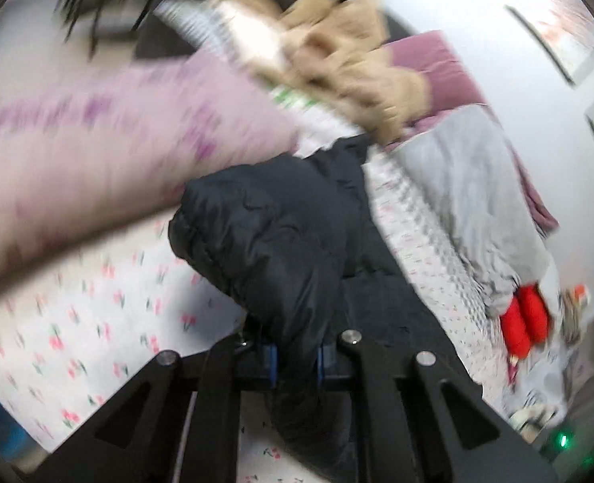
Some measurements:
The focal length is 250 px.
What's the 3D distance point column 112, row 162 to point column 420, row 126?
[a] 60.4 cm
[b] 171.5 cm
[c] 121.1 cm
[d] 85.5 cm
d
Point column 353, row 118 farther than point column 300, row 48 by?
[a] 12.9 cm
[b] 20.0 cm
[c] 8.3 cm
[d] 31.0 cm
a
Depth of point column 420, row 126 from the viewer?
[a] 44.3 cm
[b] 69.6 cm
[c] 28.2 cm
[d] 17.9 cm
b
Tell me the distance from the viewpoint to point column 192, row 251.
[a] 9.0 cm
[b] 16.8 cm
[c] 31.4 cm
a
